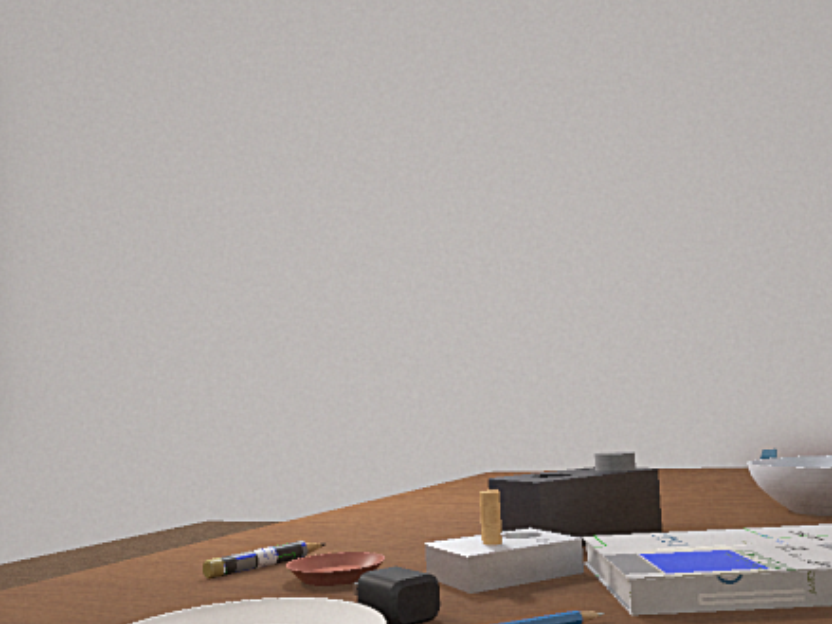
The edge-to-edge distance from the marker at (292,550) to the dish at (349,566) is 4.3 cm.
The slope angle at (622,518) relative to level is 90 deg.
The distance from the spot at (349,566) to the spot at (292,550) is 6.5 cm.
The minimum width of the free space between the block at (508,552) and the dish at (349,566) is 2.9 cm.
